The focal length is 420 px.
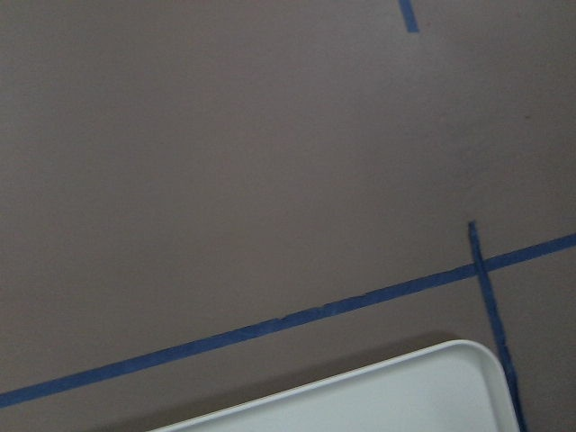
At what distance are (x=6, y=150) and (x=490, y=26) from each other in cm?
41.0

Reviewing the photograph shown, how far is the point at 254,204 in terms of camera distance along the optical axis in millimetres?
324

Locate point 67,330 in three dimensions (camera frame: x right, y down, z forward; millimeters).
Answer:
(-157, 80, 296)

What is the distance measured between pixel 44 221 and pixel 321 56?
250 mm

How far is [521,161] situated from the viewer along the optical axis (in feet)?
1.173

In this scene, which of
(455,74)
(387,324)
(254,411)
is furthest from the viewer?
(455,74)

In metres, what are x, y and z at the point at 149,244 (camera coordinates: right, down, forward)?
(-0.103, 0.019, 0.310)

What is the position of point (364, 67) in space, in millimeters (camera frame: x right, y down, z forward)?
(63, -127, 350)

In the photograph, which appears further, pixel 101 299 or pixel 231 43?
pixel 231 43

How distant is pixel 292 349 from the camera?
313 millimetres

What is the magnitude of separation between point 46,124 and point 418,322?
322 millimetres

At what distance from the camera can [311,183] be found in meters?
0.332

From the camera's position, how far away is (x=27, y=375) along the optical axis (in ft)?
0.947

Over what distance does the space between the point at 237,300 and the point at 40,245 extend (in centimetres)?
14.7

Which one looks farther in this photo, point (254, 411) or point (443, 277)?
point (443, 277)

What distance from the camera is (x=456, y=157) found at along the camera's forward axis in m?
0.350

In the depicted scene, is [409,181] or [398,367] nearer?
[398,367]

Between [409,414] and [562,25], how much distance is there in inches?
14.47

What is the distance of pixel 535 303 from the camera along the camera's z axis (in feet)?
1.126

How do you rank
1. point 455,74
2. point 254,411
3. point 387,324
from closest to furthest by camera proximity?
1. point 254,411
2. point 387,324
3. point 455,74

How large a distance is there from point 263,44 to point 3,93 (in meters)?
0.201

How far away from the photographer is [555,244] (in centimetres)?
35.0

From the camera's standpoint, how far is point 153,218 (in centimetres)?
31.3
